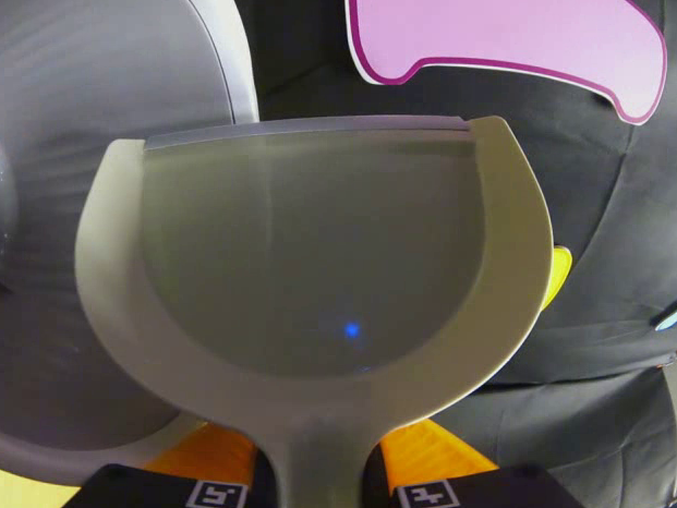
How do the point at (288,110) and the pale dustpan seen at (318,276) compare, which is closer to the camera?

The pale dustpan seen at (318,276)

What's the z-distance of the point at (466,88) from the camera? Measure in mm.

285 millimetres

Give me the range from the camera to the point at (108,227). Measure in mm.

134 millimetres

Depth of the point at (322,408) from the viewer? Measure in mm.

120 millimetres

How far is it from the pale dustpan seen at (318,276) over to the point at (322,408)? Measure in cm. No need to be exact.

7 centimetres

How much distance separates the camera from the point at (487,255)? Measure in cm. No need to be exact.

16 centimetres

